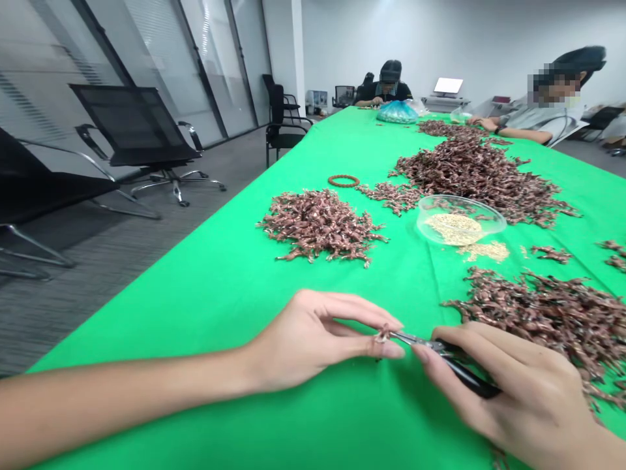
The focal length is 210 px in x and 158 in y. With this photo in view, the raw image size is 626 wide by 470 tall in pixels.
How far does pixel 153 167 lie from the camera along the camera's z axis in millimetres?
1652

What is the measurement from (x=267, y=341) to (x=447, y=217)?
398mm

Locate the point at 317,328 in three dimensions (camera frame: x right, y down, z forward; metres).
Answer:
(0.005, 0.100, 0.167)

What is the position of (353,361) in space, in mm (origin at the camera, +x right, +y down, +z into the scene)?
(39, 159, 193)

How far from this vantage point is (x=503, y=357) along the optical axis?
0.402 ft

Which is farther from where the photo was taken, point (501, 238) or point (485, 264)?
point (501, 238)

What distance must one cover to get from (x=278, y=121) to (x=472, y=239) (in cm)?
227.6

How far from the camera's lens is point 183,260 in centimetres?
31.9

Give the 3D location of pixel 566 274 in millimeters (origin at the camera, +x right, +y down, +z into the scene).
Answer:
(397, 83, 273)

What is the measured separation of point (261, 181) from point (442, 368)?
21.60 inches

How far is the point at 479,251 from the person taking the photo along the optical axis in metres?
0.319

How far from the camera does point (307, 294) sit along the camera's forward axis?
18.1 centimetres

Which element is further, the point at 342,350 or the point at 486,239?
the point at 486,239

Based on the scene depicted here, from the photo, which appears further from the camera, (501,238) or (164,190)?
(164,190)

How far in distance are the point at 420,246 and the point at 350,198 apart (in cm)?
21.9

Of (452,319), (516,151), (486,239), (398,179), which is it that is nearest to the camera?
(452,319)

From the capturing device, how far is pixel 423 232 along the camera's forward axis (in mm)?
361

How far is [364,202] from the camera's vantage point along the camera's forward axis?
45.3 cm

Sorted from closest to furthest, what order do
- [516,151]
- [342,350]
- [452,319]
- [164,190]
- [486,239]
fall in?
[342,350] < [452,319] < [486,239] < [516,151] < [164,190]

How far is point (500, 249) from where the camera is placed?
32.2 cm

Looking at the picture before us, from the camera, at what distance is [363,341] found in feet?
0.548

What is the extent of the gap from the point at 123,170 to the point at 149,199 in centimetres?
36.7

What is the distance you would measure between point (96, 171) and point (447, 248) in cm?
177.4
